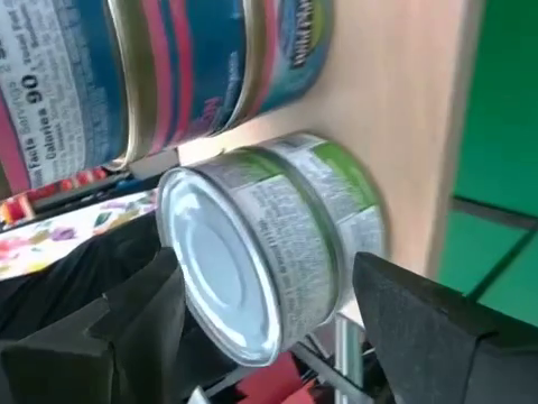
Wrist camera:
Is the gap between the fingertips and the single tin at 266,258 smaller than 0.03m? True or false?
True.

